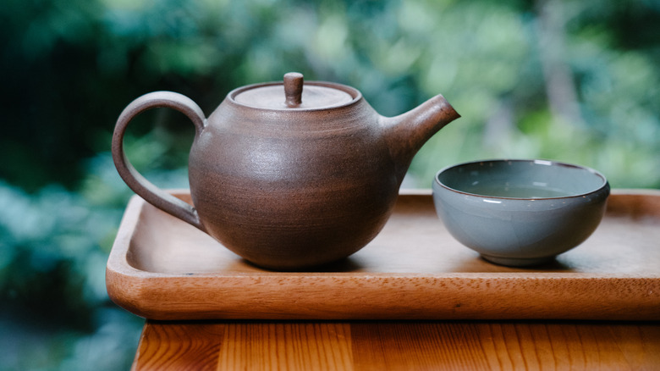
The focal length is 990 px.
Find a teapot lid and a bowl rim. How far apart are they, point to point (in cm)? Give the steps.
Teapot lid: at (294, 94), depth ≈ 49.2 cm
Bowl rim: at (523, 160), depth ≈ 55.4 cm
Difference across the image ≈ 12.9 cm
Depth difference = 55.4 − 49.2 = 6.2 cm
Total distance = √(difference across the image² + depth difference²) = √(12.9² + 6.2²) = 14.3 cm
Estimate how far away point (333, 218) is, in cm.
47.6
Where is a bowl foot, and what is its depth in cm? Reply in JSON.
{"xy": [517, 261], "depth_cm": 50.9}
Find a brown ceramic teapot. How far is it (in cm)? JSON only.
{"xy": [290, 167], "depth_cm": 46.9}
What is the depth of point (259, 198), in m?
0.47
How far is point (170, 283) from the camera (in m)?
0.46
